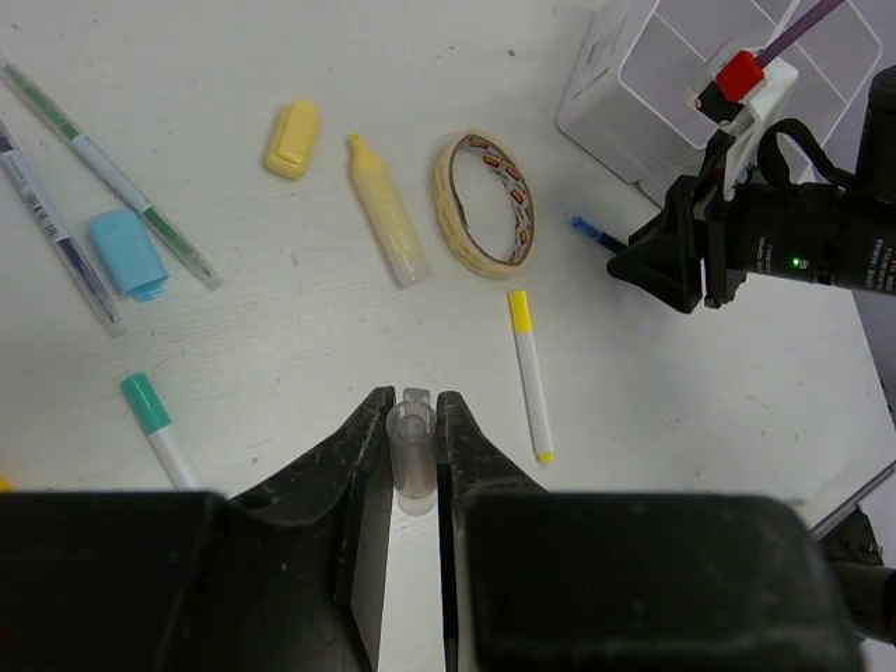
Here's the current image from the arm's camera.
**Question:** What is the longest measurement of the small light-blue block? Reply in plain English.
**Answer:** 4.7 cm, roughly.

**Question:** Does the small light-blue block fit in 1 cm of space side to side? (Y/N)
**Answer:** N.

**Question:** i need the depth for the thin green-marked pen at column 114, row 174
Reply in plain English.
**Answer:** Somewhere near 28.4 cm.

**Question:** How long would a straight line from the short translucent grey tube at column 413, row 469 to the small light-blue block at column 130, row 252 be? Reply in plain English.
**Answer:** It comes to 22.2 cm.

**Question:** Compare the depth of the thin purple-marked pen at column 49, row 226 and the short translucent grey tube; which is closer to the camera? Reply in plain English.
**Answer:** Going with the short translucent grey tube.

